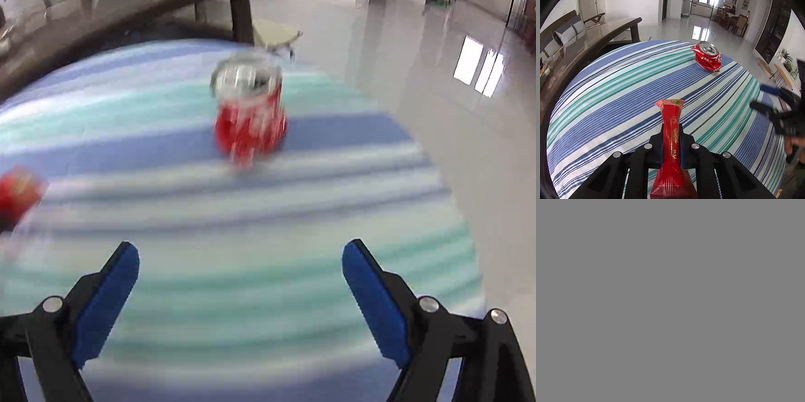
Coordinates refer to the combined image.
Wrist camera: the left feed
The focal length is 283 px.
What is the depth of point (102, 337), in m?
0.073
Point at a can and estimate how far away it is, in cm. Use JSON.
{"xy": [250, 112], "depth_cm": 19.2}
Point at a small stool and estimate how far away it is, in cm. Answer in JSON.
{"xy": [278, 34], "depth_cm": 94.4}
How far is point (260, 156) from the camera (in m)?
0.218
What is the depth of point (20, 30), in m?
0.458
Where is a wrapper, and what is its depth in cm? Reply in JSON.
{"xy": [3, 202], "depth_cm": 14.4}
